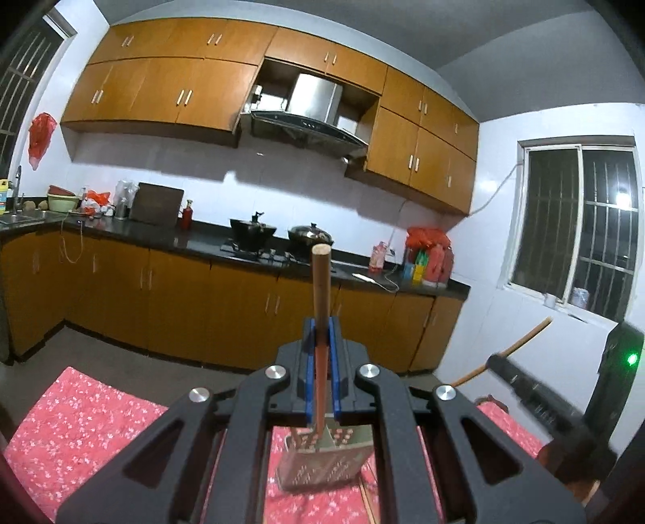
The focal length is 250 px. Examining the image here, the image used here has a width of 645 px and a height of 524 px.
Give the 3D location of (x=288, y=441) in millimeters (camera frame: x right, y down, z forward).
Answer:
(-47, 259, 290)

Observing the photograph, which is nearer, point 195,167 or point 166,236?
point 166,236

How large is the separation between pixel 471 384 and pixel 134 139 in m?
3.40

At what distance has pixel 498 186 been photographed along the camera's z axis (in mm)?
1656

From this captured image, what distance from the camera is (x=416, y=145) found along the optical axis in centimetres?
167.7

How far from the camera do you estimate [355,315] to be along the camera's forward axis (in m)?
1.57

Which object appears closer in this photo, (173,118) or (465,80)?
(173,118)

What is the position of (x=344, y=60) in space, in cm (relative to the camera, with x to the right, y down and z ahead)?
(17.2, -151.5, 138.6)

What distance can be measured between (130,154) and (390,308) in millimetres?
2364

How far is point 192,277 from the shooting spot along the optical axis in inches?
48.88

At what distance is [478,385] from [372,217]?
1701 millimetres

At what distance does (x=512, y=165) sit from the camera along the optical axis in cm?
149.2

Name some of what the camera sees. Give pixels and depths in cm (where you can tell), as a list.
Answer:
- beige perforated utensil holder [327, 464]: 26.4 cm
- counter [201, 246]: 131.6 cm
- wooden chopstick [321, 290]: 9.8 cm
- red flowered cloth [93, 423]

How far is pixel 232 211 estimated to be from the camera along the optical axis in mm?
1764

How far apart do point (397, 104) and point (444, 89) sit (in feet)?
2.19

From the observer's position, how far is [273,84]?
5.280 feet

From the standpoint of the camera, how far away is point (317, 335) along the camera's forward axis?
0.366ft

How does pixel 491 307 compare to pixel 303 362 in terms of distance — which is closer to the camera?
pixel 303 362
